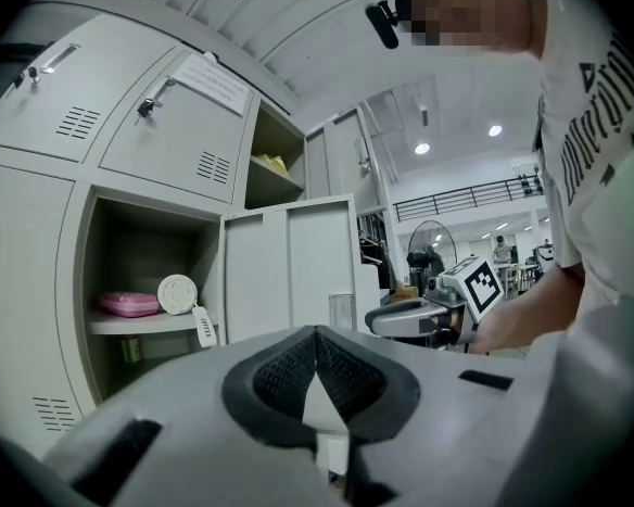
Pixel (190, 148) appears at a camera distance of 23.9 centimetres.
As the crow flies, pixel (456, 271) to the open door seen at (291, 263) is 25.6 centimetres.
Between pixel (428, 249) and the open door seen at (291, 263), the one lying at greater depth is pixel (428, 249).
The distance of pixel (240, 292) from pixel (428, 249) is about 169.7 centimetres.
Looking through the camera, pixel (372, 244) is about 201.4 centimetres away.
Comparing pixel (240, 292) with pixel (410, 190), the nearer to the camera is pixel (240, 292).
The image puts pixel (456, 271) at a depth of 19.9 centimetres.
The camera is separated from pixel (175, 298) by 28.3 centimetres.
